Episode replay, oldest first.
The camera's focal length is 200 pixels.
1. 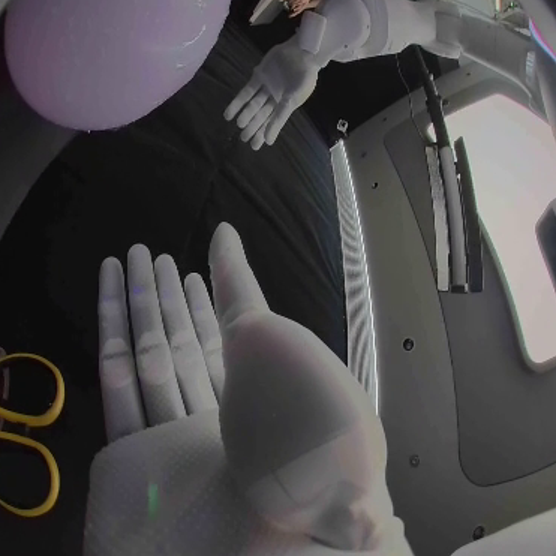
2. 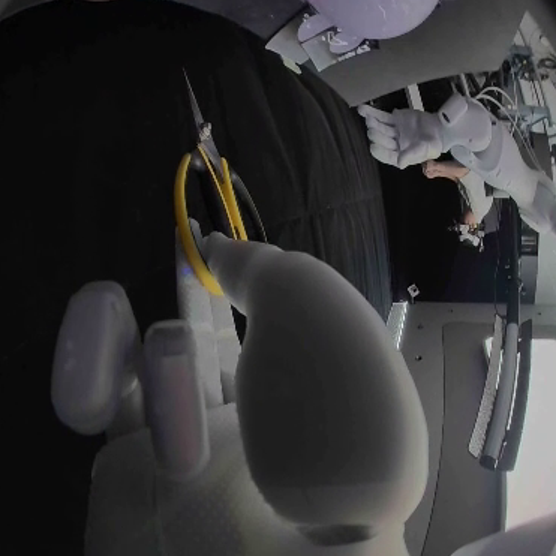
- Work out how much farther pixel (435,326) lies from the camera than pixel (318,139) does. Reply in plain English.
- Something like 0.91 meters.
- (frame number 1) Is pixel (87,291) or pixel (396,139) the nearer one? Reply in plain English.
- It looks like pixel (87,291) is nearer.
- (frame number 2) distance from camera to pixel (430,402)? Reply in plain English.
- About 1.25 meters from the camera.
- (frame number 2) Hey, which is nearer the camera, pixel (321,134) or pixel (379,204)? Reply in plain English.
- The closer one is pixel (321,134).
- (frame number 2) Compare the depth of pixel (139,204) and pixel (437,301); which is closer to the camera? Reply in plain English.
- That's pixel (139,204).
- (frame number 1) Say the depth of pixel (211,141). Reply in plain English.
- It's roughly 0.87 meters from the lens.
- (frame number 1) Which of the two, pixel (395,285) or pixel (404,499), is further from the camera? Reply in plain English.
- Pixel (395,285) is the farther one.
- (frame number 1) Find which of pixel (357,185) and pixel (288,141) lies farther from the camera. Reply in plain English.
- My answer is pixel (357,185).
